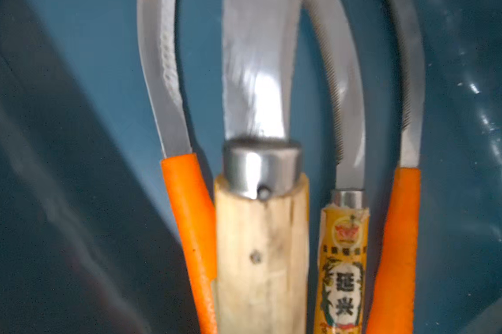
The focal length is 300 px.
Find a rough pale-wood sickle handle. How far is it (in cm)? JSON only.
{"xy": [261, 230], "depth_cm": 5.8}
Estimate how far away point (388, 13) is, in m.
0.154
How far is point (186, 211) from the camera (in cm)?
13.1
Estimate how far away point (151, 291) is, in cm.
13.7
